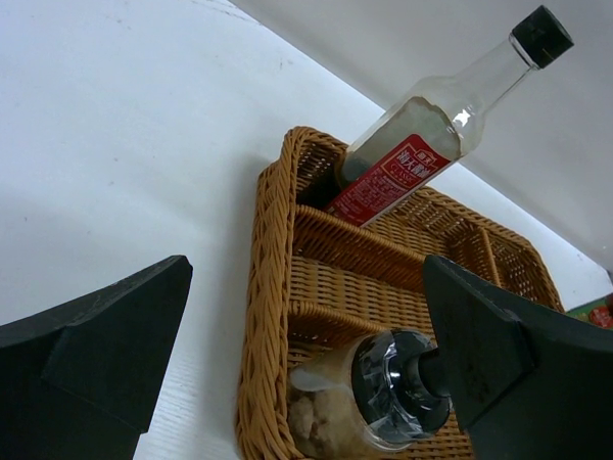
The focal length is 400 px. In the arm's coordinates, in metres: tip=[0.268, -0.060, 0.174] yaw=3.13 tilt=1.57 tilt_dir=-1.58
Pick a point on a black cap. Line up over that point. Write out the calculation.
Black cap: at (541, 35)
Going straight down, the gripper lands at: (165, 381)
Gap right in the image ≈ 0.103 m
Gap up in the image ≈ 0.149 m
Image right, in the arm's axes = (cos(yaw), sin(yaw)) = (cos(3.13), sin(3.13)) = (-1.000, 0.012)
Image up, in the arm's axes = (-sin(yaw), cos(yaw)) = (-0.012, -1.000)
Move = gap right × image right + gap up × image up = 0.103 × (-1.000, 0.012) + 0.149 × (-0.012, -1.000) = (-0.105, -0.148) m
New position = tip + move = (0.268, -0.060) + (-0.105, -0.148) = (0.163, -0.208) m
Distance to move = √((-0.105)² + (-0.148)²) = 0.181 m
Lined up already (within 0.02 m)? 0.181 ≥ 0.02, so no
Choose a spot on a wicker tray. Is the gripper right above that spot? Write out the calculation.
Wicker tray: at (332, 281)
Going straight down, the gripper lands at: (165, 381)
Gap right in the image ≈ 0.125 m
Gap up in the image ≈ 0.110 m
Image right, in the arm's axes = (cos(yaw), sin(yaw)) = (cos(3.13), sin(3.13)) = (-1.000, 0.012)
Image up, in the arm's axes = (-sin(yaw), cos(yaw)) = (-0.012, -1.000)
Move = gap right × image right + gap up × image up = 0.125 × (-1.000, 0.012) + 0.110 × (-0.012, -1.000) = (-0.126, -0.108) m
New position = tip + move = (0.268, -0.060) + (-0.126, -0.108) = (0.142, -0.168) m
Distance to move = √((-0.126)² + (-0.108)²) = 0.166 m
Lined up (within 0.02 m)? 0.166 ≥ 0.02, so no
